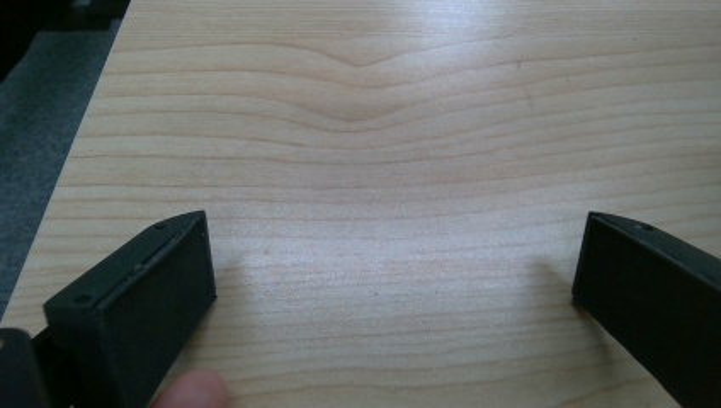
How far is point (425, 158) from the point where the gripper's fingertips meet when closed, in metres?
0.024

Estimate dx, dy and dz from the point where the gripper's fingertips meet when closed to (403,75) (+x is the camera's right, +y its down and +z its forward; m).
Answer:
(0.005, -0.052, 0.015)

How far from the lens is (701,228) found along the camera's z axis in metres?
0.104

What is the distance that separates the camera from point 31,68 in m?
1.005

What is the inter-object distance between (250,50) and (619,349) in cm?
14.5

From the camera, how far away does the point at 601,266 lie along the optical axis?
7.7 centimetres

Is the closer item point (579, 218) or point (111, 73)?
point (579, 218)

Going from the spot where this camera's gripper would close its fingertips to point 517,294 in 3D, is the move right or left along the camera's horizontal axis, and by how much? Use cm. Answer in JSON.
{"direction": "right", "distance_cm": 3.1}

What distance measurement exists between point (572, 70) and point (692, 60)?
45 millimetres

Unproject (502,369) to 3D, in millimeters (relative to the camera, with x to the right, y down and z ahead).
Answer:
(34, 40, 88)

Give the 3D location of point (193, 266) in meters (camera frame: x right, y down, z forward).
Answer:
(-0.034, 0.013, 0.075)

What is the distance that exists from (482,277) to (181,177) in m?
0.091

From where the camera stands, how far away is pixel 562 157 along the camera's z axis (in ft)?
0.374

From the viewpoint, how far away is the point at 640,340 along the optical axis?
0.069 m

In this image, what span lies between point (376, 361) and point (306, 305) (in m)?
0.022

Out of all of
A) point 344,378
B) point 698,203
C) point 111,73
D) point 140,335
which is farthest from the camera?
point 111,73

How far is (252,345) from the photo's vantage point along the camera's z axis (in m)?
0.090

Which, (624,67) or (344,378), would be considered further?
(624,67)

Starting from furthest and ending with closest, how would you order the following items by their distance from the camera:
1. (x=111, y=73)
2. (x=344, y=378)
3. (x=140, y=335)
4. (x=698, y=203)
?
1. (x=111, y=73)
2. (x=698, y=203)
3. (x=344, y=378)
4. (x=140, y=335)

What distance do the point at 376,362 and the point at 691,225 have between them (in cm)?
9.7

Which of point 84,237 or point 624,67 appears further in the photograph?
point 624,67

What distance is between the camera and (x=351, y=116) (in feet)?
0.396

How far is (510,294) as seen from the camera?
96 mm

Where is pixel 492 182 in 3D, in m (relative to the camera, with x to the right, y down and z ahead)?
(0.039, -0.006, 0.110)

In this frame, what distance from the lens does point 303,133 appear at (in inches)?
4.64

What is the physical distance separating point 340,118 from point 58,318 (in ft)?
0.293

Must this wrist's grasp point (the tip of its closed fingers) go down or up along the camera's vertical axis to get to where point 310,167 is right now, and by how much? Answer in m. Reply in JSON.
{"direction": "up", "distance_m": 0.019}
